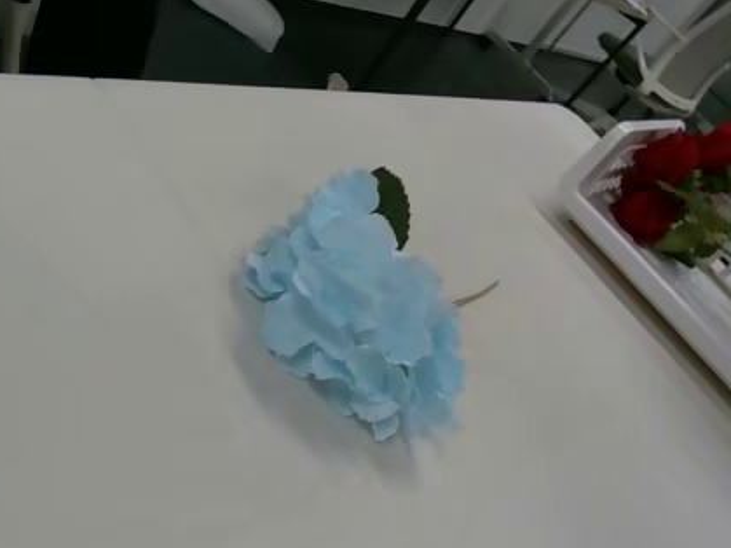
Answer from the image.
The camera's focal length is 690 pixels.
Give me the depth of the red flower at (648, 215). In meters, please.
0.81 meters, roughly.

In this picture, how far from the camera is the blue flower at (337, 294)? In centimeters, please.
About 39 centimeters from the camera.

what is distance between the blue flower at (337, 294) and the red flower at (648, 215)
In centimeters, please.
I'd say 58 centimeters.

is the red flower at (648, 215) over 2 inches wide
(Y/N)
Y

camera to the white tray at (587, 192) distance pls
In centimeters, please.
That's 81 centimeters.

